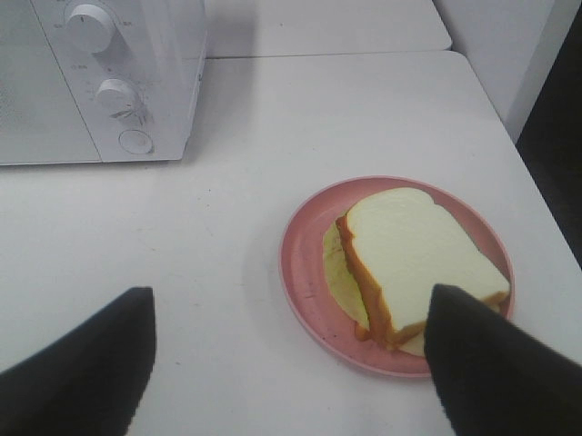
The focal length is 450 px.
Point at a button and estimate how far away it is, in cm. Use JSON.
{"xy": [134, 141], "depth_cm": 50.5}
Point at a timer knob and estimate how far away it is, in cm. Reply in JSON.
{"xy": [89, 24], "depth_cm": 38.8}
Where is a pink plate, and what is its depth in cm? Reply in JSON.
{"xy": [316, 309], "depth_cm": 41.0}
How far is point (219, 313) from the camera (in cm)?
41.6
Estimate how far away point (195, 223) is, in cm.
48.7
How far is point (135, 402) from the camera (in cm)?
10.7
